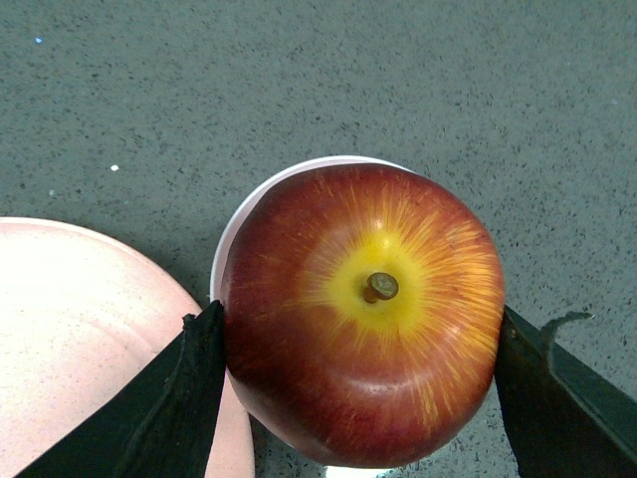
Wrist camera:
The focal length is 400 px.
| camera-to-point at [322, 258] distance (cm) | 9.0 |
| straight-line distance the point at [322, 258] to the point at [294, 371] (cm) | 2.5 |
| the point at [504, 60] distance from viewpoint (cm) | 28.2 |
